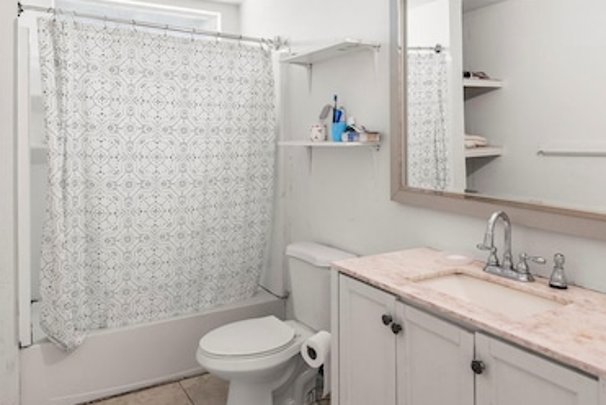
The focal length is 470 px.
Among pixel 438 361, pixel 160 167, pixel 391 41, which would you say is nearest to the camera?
pixel 438 361

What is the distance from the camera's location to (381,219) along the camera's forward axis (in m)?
2.21

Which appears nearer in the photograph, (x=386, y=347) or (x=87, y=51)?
(x=386, y=347)

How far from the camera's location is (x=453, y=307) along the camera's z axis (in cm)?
134

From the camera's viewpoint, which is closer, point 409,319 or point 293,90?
point 409,319

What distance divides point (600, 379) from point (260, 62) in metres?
2.27

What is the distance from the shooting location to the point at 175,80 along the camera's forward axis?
2478mm

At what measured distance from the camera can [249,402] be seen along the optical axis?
220 cm

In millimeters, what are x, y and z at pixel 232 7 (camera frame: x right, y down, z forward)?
(-533, -1474, 3343)

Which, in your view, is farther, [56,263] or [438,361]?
[56,263]

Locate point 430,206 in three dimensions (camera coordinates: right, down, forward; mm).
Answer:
(500, 5, 1937)

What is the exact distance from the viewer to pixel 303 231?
2.80 meters

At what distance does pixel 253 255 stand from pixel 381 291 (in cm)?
145

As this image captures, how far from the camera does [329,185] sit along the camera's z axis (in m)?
2.55

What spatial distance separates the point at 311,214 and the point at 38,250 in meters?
1.59

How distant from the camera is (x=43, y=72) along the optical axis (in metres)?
2.11

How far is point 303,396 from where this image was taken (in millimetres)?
2377

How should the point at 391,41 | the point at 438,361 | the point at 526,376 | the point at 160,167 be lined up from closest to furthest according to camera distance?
the point at 526,376, the point at 438,361, the point at 391,41, the point at 160,167

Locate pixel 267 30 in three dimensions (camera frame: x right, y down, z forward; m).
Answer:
(-0.24, -1.15, 3.00)

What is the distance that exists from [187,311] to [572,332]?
2.02 meters

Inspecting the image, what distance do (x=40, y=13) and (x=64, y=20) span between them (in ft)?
2.32

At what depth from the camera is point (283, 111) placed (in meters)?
2.94

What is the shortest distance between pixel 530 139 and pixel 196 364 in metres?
2.08
